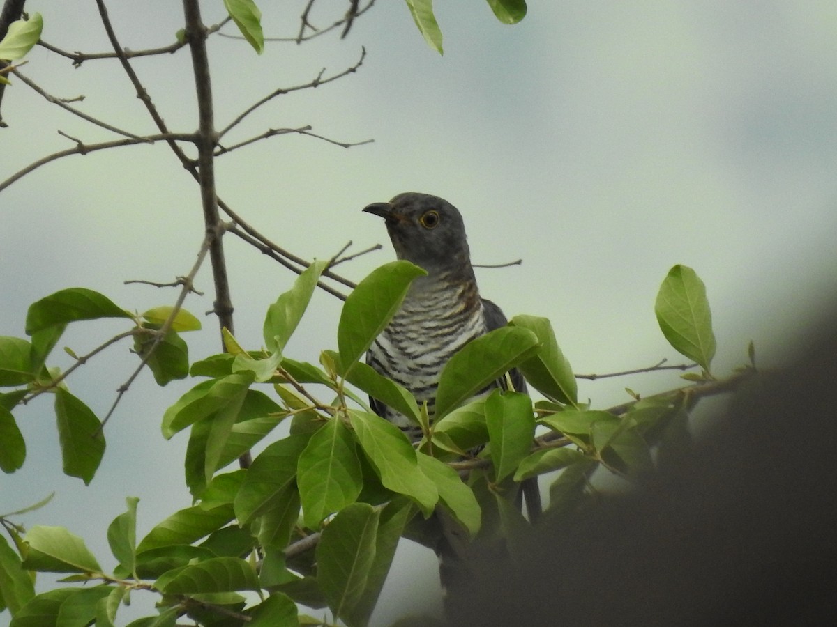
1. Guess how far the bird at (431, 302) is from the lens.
around 80.5 centimeters
